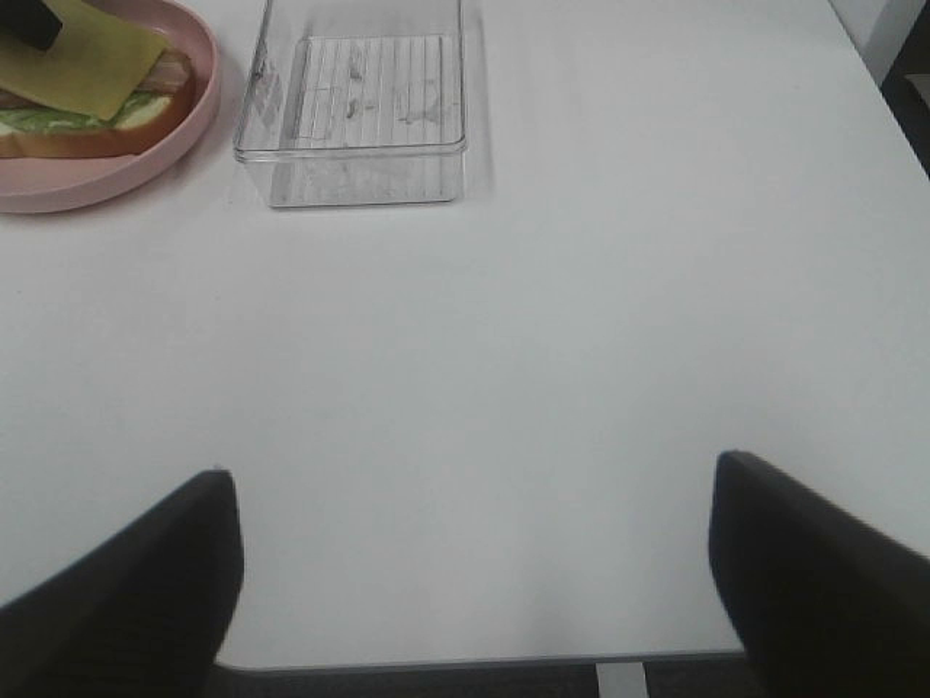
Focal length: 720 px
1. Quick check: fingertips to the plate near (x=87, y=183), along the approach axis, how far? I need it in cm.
32.8
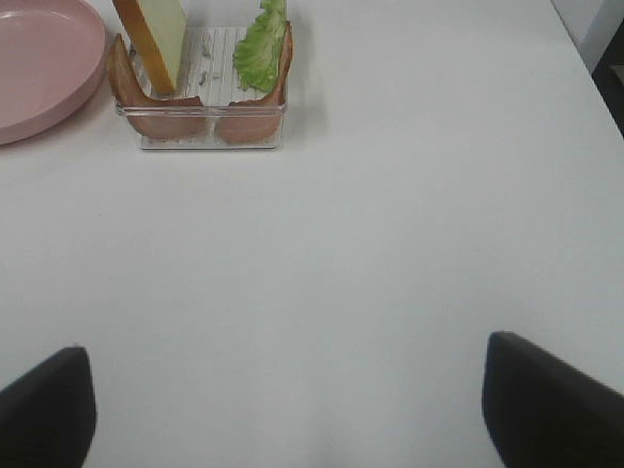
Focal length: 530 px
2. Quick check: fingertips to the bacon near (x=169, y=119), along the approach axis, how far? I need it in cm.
32.1
